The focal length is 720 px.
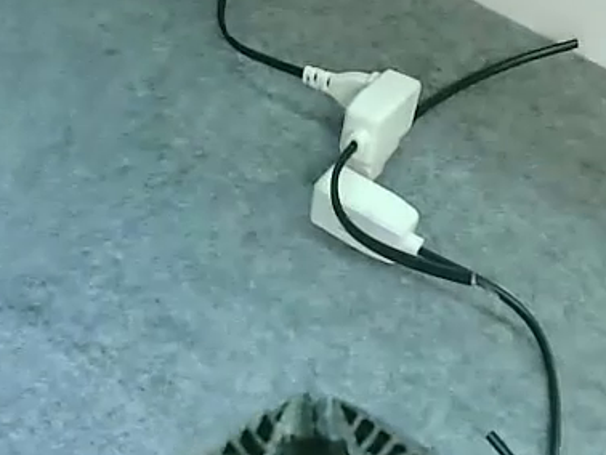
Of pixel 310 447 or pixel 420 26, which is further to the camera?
pixel 420 26

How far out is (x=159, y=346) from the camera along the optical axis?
1.078 feet

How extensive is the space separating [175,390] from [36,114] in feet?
0.539

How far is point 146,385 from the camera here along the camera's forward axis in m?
0.321

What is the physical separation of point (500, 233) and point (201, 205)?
5.96 inches

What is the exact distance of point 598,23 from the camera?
0.402 m

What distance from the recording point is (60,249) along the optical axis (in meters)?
0.350

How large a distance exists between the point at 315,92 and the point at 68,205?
140 mm

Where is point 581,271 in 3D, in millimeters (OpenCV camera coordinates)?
(140, 22, 353)

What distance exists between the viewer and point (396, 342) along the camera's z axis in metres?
0.332

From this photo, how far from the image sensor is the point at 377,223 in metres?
0.328

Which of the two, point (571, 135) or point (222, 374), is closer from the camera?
point (222, 374)

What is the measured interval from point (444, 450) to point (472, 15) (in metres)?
0.260

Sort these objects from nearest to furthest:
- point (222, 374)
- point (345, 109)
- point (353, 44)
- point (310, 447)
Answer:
point (310, 447)
point (222, 374)
point (345, 109)
point (353, 44)

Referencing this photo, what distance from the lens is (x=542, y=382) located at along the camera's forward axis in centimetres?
32.5

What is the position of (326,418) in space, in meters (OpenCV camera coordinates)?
(0.004, 0.030, 0.112)

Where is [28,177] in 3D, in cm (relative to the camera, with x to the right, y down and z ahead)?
(-13.3, -2.4, 36.8)

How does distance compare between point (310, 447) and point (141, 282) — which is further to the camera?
point (141, 282)

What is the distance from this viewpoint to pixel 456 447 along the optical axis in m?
0.309

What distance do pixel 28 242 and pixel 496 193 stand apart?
23.1 centimetres

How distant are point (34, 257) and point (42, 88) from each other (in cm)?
9.7

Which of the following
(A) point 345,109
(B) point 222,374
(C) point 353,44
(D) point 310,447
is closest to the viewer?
(D) point 310,447

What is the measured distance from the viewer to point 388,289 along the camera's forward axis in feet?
1.132
